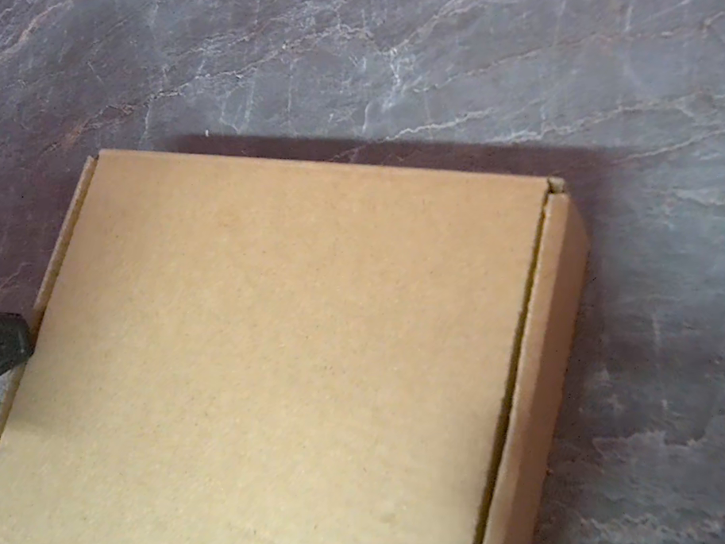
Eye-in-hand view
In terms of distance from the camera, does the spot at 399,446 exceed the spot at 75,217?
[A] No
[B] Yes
[A]
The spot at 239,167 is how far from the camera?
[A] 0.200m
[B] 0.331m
[A]
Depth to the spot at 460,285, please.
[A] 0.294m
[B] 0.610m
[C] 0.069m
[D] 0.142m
[D]
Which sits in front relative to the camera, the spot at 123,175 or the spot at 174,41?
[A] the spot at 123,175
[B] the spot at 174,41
[A]
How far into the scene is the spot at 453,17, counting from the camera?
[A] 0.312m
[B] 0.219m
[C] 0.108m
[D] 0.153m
[B]
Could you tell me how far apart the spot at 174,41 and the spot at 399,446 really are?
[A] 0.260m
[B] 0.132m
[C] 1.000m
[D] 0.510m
[A]
